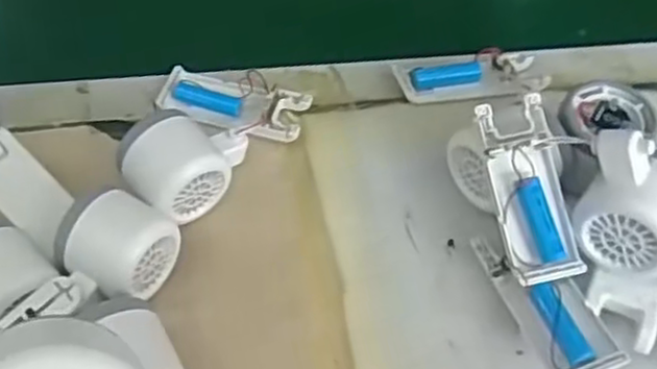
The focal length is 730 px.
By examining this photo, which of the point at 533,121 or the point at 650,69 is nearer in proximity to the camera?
the point at 533,121

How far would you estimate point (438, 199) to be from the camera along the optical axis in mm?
494

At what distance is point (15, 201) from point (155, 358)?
145 mm

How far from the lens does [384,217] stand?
1.590 feet

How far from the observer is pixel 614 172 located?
42.1cm

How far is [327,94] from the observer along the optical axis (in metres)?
0.535

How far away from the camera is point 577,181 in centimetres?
46.1

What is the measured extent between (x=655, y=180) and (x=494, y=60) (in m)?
0.167

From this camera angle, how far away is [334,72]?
55.1cm

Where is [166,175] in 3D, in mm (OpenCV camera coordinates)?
(-99, -5, 436)

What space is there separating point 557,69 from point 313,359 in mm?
286

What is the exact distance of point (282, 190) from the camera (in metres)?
0.490

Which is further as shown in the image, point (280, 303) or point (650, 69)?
point (650, 69)

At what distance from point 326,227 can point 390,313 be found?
0.224ft

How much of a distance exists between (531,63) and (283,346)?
0.280 metres

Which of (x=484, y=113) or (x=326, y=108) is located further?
(x=326, y=108)

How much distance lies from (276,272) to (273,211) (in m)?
0.044

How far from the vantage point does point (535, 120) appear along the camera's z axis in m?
0.441

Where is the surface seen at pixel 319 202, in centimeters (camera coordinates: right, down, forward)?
(-0.7, 1.2, 48.4)

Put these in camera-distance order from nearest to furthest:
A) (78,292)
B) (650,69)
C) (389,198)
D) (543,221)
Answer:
(78,292), (543,221), (389,198), (650,69)

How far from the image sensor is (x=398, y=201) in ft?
1.613

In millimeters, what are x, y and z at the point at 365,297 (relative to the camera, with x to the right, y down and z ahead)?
(21, 68, 450)

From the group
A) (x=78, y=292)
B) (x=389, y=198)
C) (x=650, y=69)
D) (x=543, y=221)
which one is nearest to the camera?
(x=78, y=292)
